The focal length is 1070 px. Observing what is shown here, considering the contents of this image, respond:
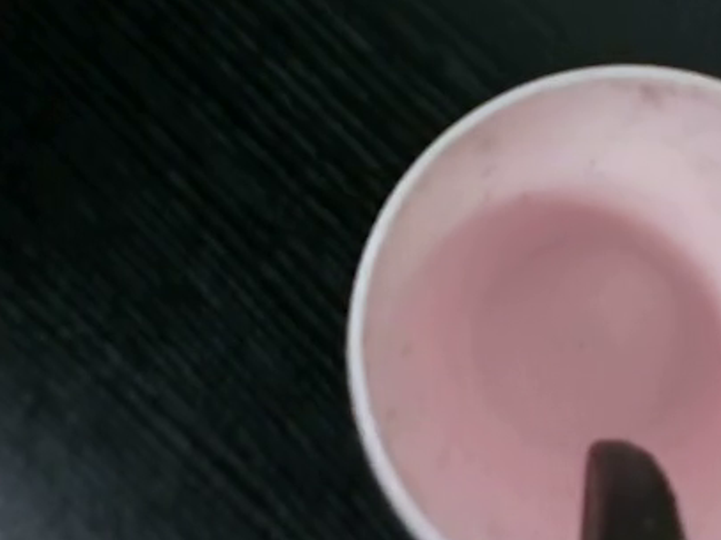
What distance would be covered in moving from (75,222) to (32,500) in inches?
2.70

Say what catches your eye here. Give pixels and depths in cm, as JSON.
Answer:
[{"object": "cup", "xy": [619, 317], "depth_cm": 25.5}]

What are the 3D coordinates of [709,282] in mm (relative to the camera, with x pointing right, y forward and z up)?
(82, 252, -3)

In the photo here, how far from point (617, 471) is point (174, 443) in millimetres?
176

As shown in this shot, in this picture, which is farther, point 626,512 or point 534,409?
point 534,409

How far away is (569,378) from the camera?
255 mm

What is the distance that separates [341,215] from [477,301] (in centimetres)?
4.0

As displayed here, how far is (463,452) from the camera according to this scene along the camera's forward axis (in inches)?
9.78

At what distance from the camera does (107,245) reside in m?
0.271

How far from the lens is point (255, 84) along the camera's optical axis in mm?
270

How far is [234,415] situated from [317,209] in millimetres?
54

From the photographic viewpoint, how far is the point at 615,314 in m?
0.255

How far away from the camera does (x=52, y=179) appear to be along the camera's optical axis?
0.897 ft

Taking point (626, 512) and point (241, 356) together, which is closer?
point (626, 512)

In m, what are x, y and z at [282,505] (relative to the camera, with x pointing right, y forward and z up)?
(-0.019, 0.260, -0.056)

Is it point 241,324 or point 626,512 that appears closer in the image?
point 626,512

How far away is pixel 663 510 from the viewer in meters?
0.098

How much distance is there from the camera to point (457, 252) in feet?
0.833
